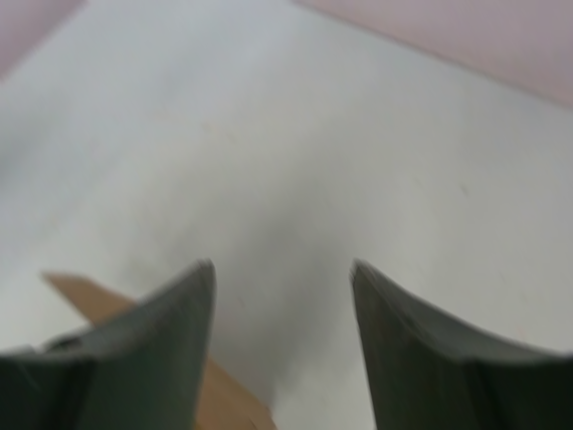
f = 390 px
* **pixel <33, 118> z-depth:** 62.9 centimetres
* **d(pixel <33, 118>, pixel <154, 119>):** 21.0 centimetres
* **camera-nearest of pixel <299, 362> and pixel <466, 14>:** pixel <299, 362>
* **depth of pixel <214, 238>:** 50.5 centimetres
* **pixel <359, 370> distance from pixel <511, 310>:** 18.0 centimetres
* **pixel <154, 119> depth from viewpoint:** 59.7 centimetres
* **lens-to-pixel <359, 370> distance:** 41.9 centimetres
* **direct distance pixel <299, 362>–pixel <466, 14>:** 48.9 centimetres
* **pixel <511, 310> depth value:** 42.5 centimetres
